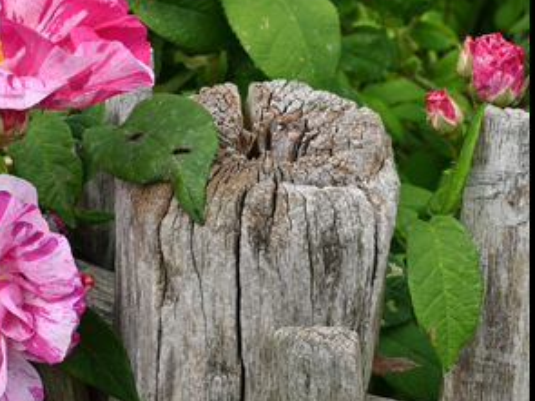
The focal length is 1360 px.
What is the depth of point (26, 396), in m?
0.456
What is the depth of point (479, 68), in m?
0.520
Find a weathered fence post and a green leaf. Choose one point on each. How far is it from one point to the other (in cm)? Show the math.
Weathered fence post: pixel (231, 322), depth ≈ 46.7 cm
Green leaf: pixel (445, 283), depth ≈ 48.5 cm
Gap in the image plane ≈ 7.9 cm
Depth gap = 48.5 − 46.7 = 1.8 cm
Distance = √(gap in the image plane² + depth gap²) = √(7.9² + 1.8²) = 8.1 cm
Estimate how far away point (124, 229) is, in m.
0.483
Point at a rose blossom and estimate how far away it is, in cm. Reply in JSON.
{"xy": [15, 29], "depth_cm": 41.8}
